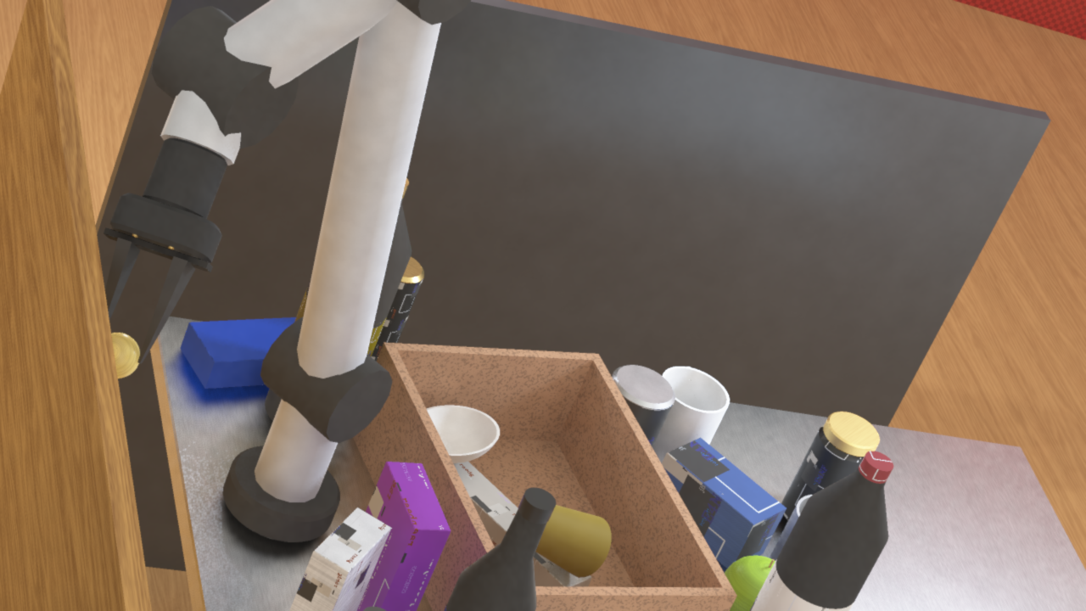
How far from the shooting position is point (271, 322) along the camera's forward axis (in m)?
3.009

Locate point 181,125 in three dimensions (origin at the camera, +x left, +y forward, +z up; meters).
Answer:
(0.315, 2.413, 0.157)

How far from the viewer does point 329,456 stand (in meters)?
2.762

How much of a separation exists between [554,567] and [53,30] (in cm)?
73.7

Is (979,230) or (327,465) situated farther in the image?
(979,230)

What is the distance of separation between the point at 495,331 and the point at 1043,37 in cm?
285.1

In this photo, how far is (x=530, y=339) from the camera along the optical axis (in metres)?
3.527

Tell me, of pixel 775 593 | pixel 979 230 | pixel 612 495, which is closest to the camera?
pixel 775 593

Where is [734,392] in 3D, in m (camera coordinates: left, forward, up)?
(-0.252, 3.657, -0.115)

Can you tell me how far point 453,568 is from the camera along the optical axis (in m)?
2.737

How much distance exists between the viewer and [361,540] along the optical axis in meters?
2.542

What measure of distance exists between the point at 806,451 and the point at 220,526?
2.604 feet

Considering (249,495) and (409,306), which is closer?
(249,495)

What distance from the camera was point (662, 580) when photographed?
2.865m

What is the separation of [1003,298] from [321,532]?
248.4 cm

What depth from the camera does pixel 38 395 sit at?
242.0cm

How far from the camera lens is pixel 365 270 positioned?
258.7 centimetres
